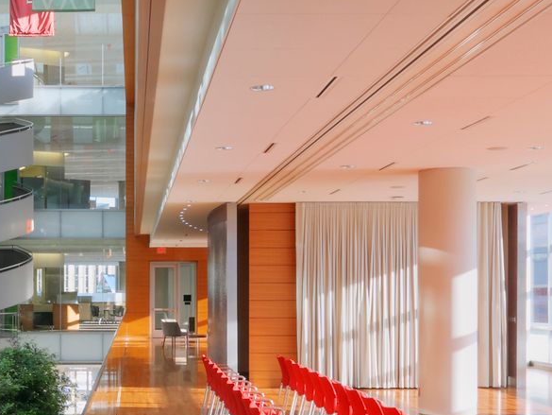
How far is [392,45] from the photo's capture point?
6.27 meters

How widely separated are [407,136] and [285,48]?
3866 millimetres

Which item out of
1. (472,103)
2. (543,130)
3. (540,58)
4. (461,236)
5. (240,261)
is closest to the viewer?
(540,58)

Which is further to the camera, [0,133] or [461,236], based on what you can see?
[0,133]

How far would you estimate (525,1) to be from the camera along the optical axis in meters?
5.42

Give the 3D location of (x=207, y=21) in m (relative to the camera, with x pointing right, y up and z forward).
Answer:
(-0.50, 1.27, 6.52)

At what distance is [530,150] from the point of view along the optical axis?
436 inches

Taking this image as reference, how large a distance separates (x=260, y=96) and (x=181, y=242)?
66.6 feet

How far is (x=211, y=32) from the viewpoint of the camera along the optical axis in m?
6.71

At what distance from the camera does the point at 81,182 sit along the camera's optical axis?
27542 millimetres

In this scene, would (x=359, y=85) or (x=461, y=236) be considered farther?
(x=461, y=236)

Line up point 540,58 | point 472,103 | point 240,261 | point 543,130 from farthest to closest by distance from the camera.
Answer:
1. point 240,261
2. point 543,130
3. point 472,103
4. point 540,58

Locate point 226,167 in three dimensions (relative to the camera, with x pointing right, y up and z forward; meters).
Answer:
(-0.65, 0.48, 11.71)

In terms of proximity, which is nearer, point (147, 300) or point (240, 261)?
point (240, 261)

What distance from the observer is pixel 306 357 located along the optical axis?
1596 centimetres

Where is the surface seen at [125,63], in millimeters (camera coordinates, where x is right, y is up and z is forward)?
(-1669, 1559, 10130)

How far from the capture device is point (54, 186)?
89.6ft

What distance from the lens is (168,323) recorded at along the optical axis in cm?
2939

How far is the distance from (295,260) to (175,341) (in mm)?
12672

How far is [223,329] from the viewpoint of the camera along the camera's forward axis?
17.9 m

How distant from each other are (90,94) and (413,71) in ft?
71.5

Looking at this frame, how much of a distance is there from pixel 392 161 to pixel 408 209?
527cm

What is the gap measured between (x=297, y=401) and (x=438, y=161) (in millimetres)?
3375
